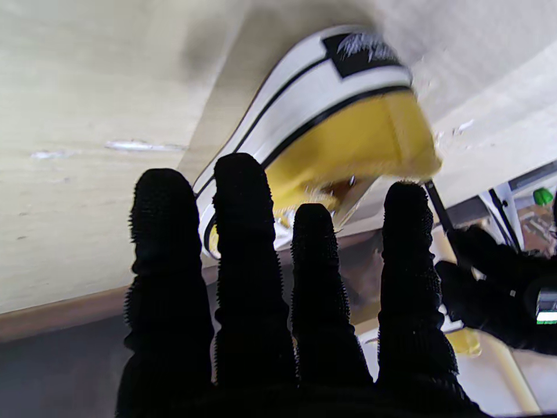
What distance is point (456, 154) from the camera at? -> Approx. 38.4 cm
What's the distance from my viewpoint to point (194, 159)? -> Approx. 19.8 cm
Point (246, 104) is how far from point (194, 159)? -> Approx. 5.5 cm
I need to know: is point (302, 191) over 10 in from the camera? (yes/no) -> No
